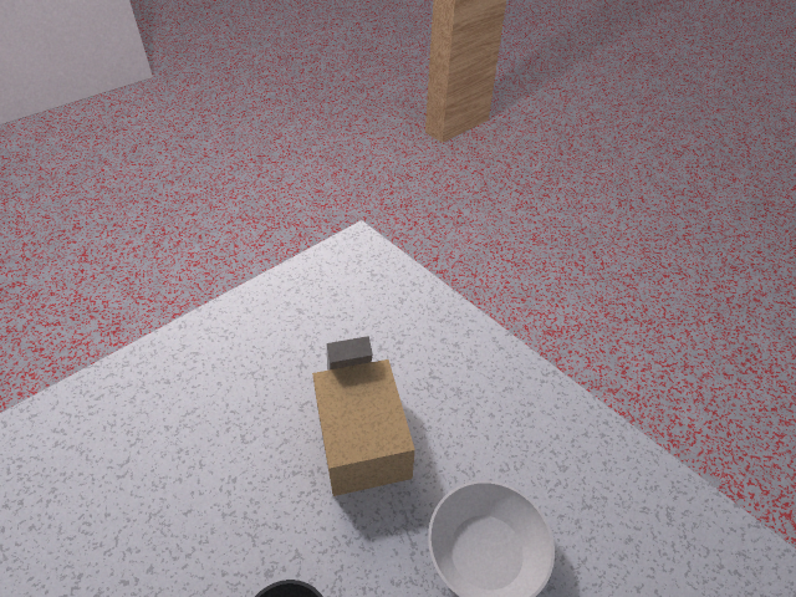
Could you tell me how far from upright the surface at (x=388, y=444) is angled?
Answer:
90°
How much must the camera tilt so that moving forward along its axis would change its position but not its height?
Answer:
47°
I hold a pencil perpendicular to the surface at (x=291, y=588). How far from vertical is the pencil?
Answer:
82°
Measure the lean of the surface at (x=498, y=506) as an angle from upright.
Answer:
44°
